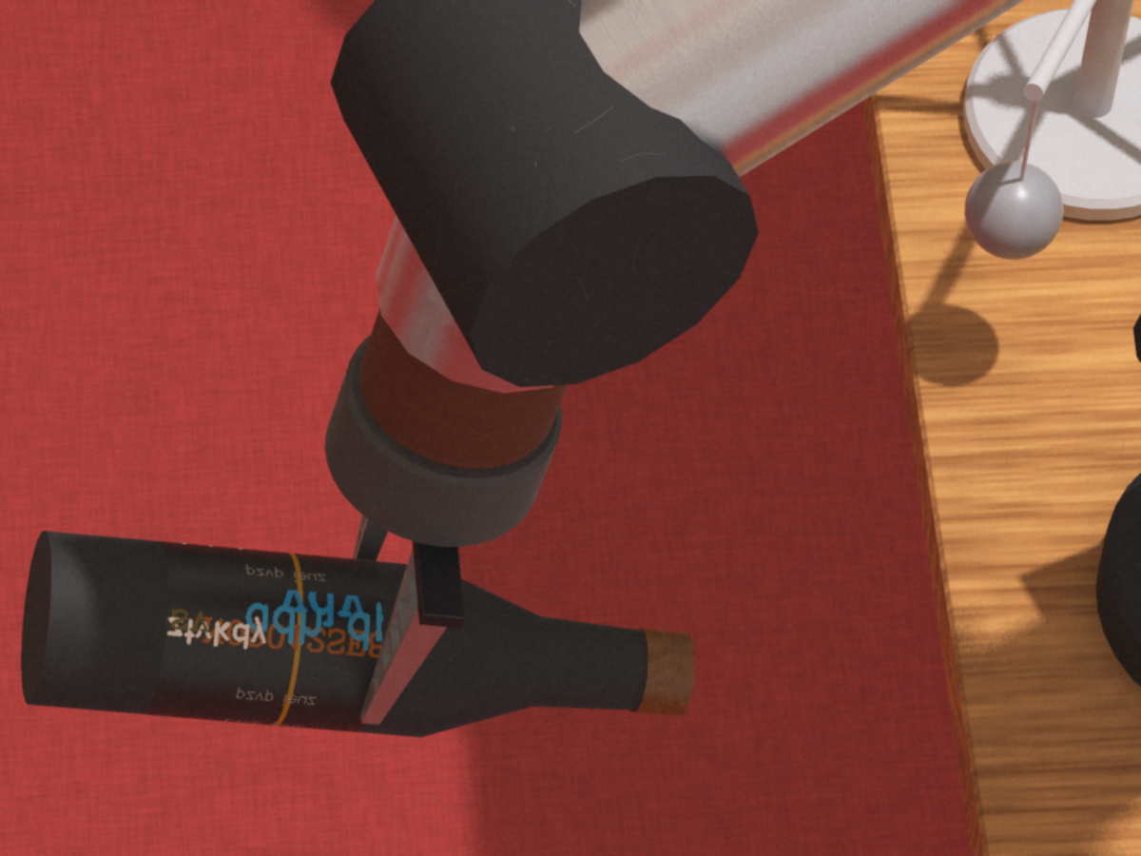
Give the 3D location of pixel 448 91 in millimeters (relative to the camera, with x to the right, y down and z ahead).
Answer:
(-37, -103, 1585)

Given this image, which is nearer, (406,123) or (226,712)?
(406,123)

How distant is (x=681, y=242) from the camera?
1594 millimetres

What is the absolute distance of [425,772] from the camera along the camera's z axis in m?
2.886

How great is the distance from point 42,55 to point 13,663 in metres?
0.435

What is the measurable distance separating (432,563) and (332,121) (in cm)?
145.8

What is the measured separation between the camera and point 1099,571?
82.09 inches

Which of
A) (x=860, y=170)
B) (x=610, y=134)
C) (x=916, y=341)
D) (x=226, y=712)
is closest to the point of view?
(x=610, y=134)

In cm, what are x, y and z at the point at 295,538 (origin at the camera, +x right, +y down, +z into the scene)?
(-15.8, 6.3, 297.1)

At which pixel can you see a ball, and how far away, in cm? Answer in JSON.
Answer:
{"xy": [1014, 210], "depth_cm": 207.4}

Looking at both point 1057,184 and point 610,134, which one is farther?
point 1057,184

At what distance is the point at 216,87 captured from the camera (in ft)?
10.345

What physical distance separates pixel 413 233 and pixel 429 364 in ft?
0.194

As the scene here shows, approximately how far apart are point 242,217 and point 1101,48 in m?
1.009

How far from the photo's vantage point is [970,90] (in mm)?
2226

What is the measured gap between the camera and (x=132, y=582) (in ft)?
5.778

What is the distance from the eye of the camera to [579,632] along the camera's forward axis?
1.816 metres

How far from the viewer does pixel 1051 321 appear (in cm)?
217.5
